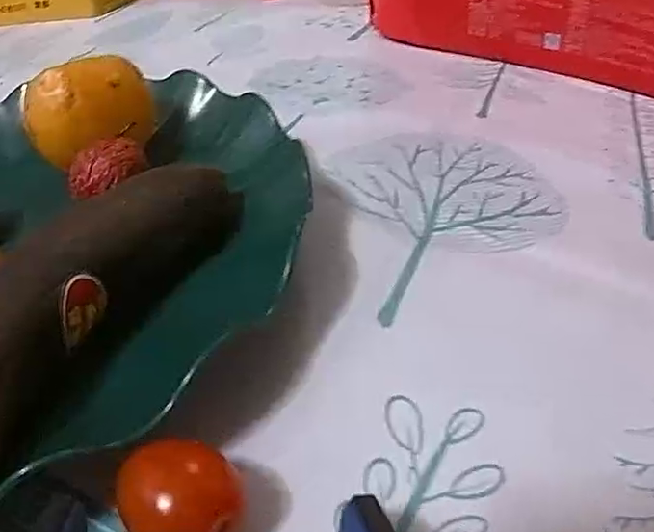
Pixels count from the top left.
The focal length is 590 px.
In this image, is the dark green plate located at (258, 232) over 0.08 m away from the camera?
yes

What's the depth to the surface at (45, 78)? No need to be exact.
around 21 cm

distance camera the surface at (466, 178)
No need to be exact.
around 24 cm

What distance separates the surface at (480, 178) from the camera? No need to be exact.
around 24 cm

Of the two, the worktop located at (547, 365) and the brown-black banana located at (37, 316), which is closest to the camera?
the brown-black banana

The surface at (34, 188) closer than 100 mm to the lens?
no

